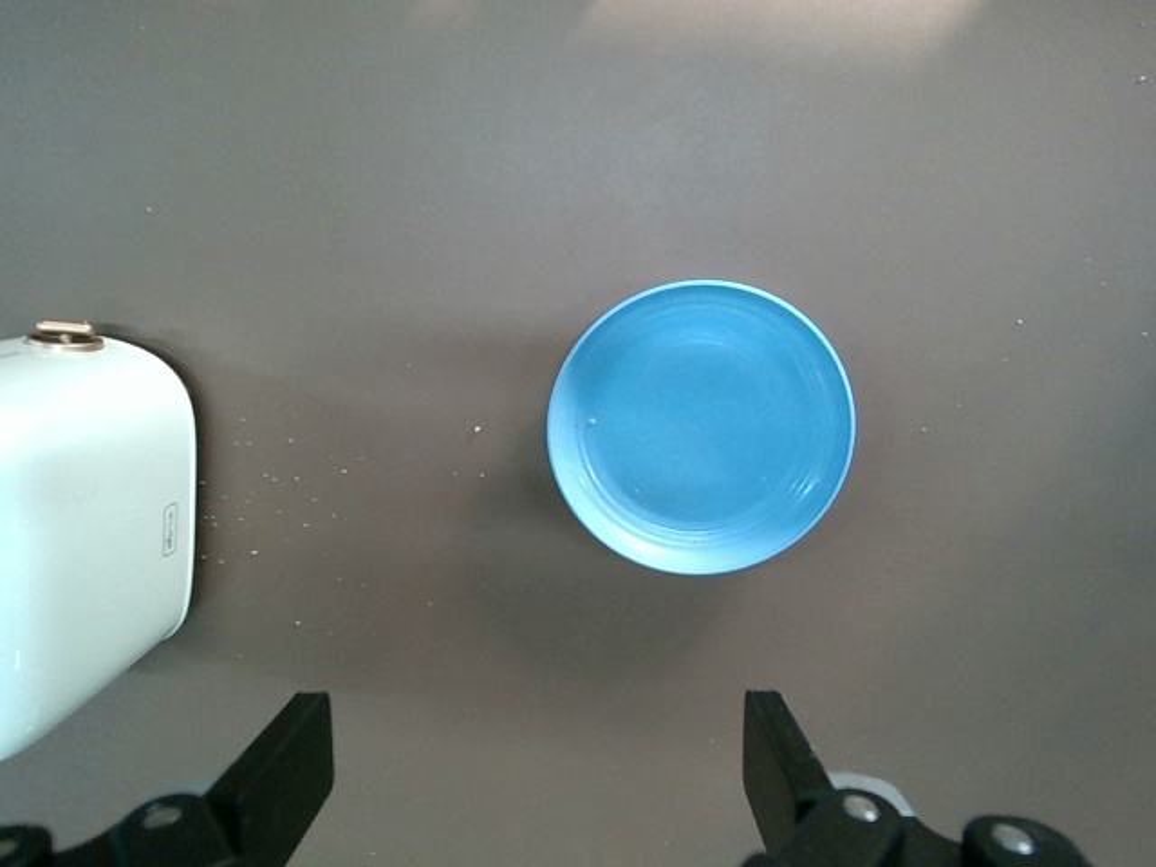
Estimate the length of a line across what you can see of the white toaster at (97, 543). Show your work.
Actual size ≈ 22.6 cm
Edge pixels: (97, 335), (97, 690)
Apparent size = 690 − 335 = 355 px
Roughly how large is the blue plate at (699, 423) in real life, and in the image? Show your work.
Actual size ≈ 19.8 cm
Edge pixels: (594, 534), (808, 320)
Apparent size = √((808 − 594)² + (534 − 320)²) = 303 px
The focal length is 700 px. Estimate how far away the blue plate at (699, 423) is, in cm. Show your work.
Depth = focal length × actual size ÷ apparent size = 700 × 19.8 ÷ 303 = 45.7 cm
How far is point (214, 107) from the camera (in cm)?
43.9
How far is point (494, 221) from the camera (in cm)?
45.0
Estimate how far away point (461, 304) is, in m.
0.466
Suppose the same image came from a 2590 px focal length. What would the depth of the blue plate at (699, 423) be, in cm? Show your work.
Depth = focal length × actual size ÷ apparent size = 2590 × 19.8 ÷ 303 = 169.2 cm
